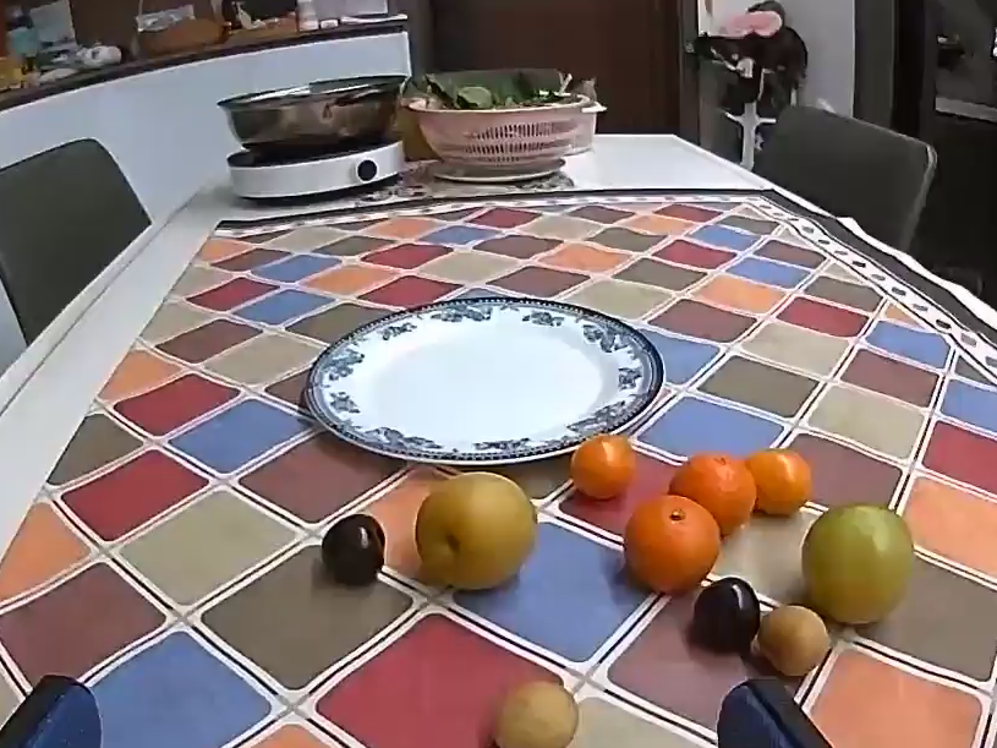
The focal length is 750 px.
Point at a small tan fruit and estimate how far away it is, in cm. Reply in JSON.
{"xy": [536, 722], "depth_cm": 22.8}
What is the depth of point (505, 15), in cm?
217.8
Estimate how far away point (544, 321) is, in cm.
51.5
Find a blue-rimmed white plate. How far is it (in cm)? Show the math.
Pixel: (481, 381)
Opposite edges: (308, 381), (662, 381)
Apparent size = 662 - 308 = 354 px
Actual size: about 21.3 cm
Depth = focal length * actual size / apparent size = 750 * 21.3 / 354 = 45.1 cm
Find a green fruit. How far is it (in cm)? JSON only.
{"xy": [855, 546], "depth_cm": 24.9}
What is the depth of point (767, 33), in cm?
183.6
